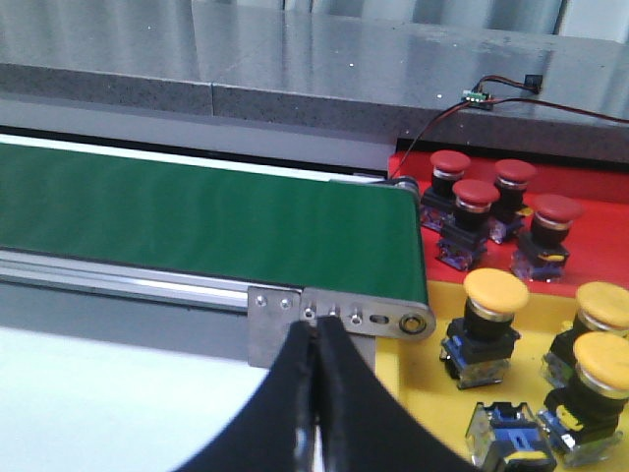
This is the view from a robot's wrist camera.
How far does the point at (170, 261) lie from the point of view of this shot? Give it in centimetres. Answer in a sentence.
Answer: Along the camera's viewing axis, the point at (170, 261) is 31.2 cm out.
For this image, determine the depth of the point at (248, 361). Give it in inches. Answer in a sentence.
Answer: Measured from the camera, the point at (248, 361) is 13.1 in away.
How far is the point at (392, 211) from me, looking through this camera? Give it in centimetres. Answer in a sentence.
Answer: The depth of the point at (392, 211) is 38.1 cm.
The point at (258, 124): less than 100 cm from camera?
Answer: yes
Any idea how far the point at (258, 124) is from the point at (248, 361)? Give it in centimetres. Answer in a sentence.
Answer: Taking depth into account, the point at (258, 124) and the point at (248, 361) are 34.0 cm apart.
